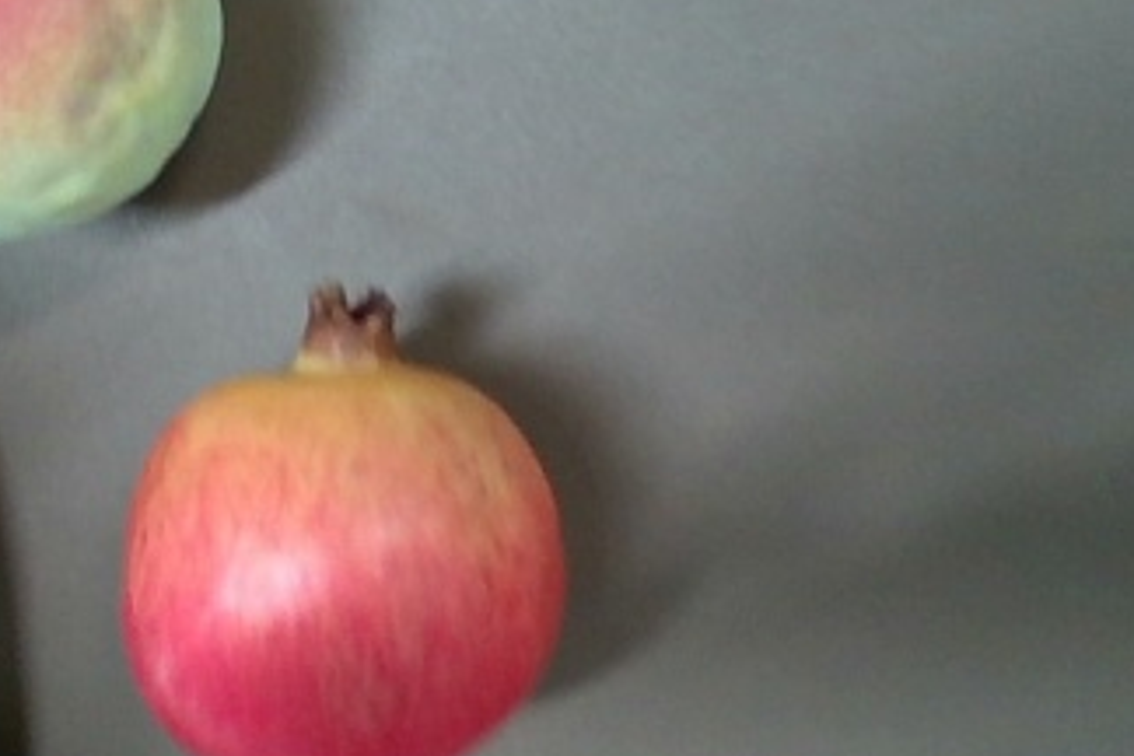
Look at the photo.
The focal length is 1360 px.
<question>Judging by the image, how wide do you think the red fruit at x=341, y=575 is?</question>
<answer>~76 mm</answer>
